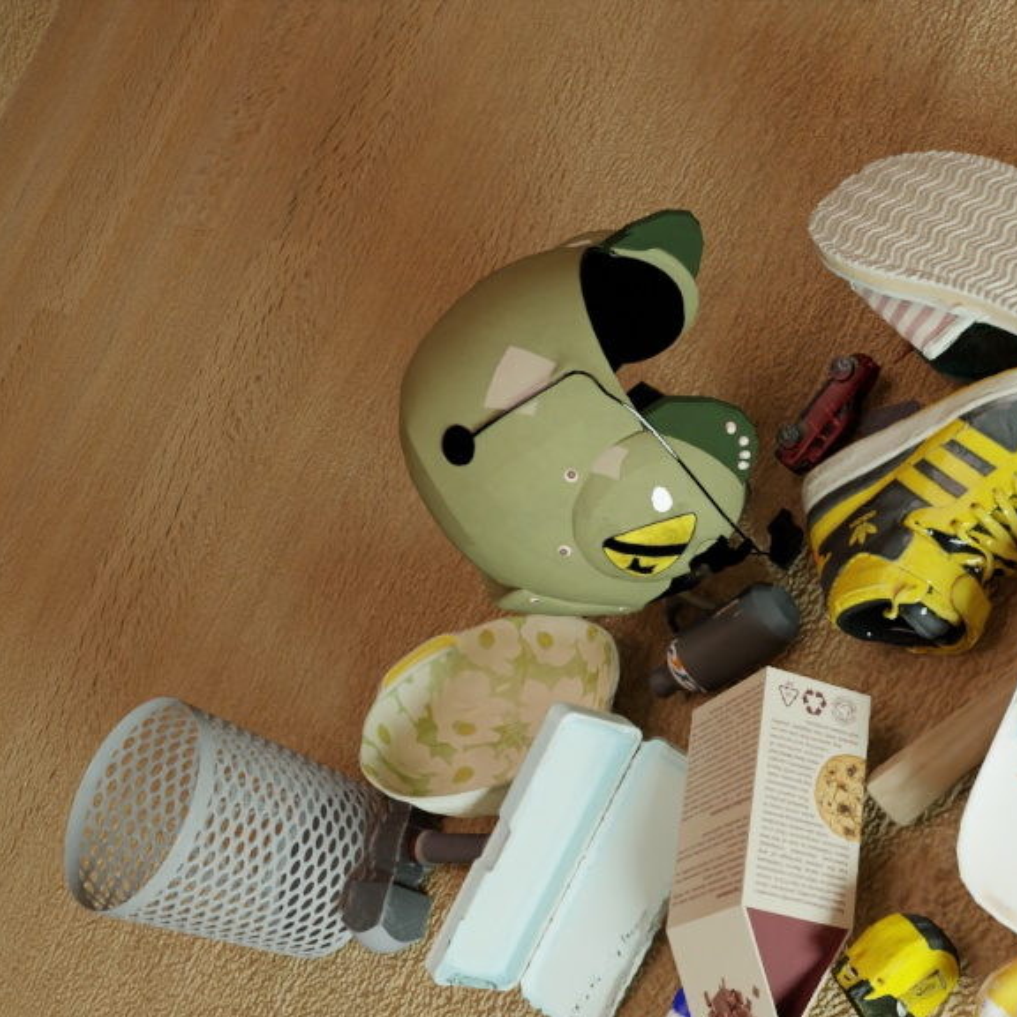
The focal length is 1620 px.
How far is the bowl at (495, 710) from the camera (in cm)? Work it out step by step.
Endpoints: (389, 797), (586, 619)
Real size ≈ 18.2 cm
Apparent size = √((586 − 389)² + (797 − 619)²) = 266 px
Distance = focal length × real size / apparent size = 1620 × 18.2 / 266 = 110.8 cm
